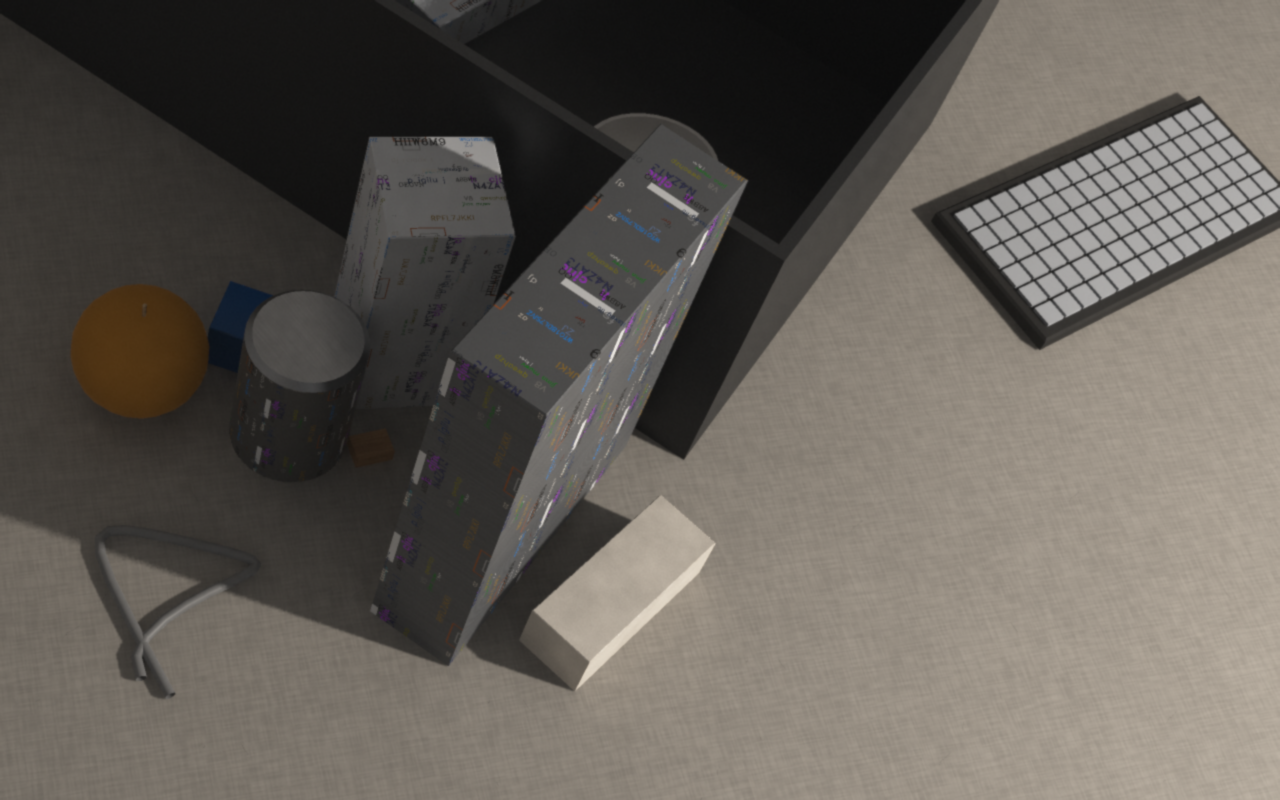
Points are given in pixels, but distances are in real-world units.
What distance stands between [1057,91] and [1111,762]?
0.592 m

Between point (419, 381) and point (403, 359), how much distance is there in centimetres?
3.0

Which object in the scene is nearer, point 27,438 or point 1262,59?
point 27,438

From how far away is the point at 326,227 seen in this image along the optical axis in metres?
1.399

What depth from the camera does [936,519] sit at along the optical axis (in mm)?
1392

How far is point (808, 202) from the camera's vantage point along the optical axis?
4.987 feet

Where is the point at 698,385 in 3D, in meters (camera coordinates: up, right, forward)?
(0.009, 0.037, 1.307)

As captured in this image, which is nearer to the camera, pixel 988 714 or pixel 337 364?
pixel 337 364

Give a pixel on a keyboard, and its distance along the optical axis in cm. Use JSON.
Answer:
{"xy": [1114, 220], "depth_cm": 157.1}

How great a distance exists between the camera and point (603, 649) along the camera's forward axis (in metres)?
1.227

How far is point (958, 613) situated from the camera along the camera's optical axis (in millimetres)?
1354

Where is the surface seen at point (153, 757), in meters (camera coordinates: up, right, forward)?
(-0.202, -0.275, 1.161)

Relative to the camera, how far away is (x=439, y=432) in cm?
107.6

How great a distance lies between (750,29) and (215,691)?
70.2cm

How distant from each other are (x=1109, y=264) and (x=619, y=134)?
39.7cm

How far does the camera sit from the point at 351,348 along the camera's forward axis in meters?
1.215

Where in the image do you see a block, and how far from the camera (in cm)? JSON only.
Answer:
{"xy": [616, 592], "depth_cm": 125.0}

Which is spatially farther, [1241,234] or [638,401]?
[1241,234]

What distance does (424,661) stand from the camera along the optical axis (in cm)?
123.7
